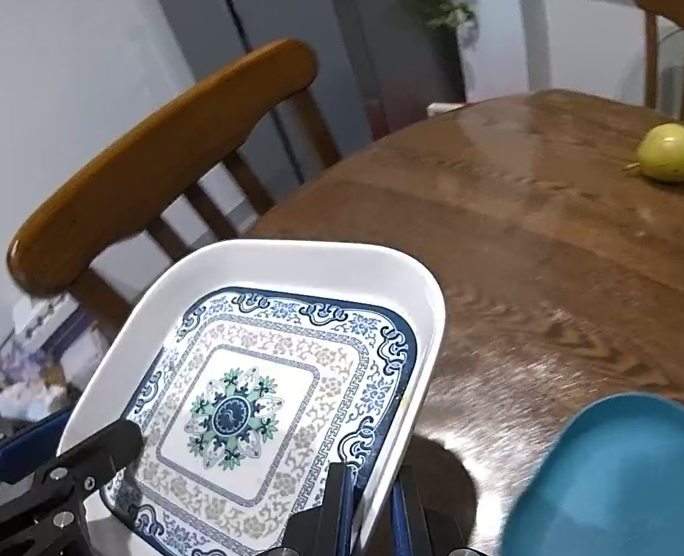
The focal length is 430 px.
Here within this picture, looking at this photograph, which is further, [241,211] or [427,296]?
[241,211]

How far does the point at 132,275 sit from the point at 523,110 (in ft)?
5.45

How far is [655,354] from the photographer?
211 mm

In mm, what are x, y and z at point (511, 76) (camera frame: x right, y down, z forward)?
(512, -663, 1186)

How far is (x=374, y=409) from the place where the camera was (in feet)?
0.45

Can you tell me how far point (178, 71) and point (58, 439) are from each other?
1.75 m

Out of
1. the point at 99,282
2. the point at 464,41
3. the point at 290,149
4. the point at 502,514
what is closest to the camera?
the point at 502,514

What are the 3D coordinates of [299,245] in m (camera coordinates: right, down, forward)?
(-0.018, -0.014, 0.181)

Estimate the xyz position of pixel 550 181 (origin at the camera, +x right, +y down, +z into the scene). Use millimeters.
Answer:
(188, -97, 359)

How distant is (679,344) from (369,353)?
21.2cm

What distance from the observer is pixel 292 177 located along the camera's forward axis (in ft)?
5.24

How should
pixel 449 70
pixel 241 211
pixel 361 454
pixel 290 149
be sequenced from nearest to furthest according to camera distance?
1. pixel 361 454
2. pixel 449 70
3. pixel 290 149
4. pixel 241 211

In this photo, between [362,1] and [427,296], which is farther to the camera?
[362,1]

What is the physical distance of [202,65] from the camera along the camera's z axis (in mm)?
1463

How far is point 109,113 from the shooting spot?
1401 mm

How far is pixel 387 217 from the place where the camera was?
0.38 m

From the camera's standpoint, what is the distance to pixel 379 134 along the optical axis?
3.940 feet

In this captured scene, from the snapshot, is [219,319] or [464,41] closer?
[219,319]

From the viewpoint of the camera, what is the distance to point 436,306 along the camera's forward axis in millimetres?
137

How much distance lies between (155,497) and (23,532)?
6.7cm

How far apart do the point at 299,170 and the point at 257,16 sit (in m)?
0.61

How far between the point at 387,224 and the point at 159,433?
26.2cm

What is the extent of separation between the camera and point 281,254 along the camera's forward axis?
18.8 centimetres
